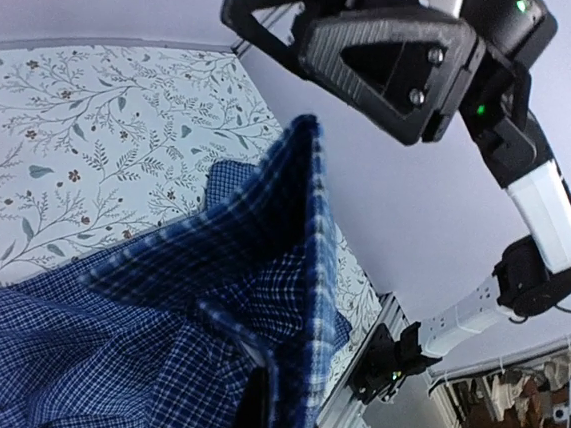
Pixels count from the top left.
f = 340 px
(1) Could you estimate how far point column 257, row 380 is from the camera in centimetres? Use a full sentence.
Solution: The depth of point column 257, row 380 is 8.3 cm.
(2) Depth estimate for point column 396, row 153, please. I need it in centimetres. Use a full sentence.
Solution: Along the camera's viewing axis, point column 396, row 153 is 70.0 cm out.
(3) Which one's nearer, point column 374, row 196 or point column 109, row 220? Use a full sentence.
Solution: In the depth comparison of point column 374, row 196 and point column 109, row 220, the closer one is point column 109, row 220.
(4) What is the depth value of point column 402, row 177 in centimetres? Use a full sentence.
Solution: Point column 402, row 177 has a depth from the camera of 71.1 cm.
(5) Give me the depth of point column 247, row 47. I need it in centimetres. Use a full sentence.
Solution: Point column 247, row 47 has a depth from the camera of 79.1 cm.
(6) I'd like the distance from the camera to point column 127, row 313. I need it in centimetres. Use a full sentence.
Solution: From the viewpoint of this photo, point column 127, row 313 is 32.5 cm away.
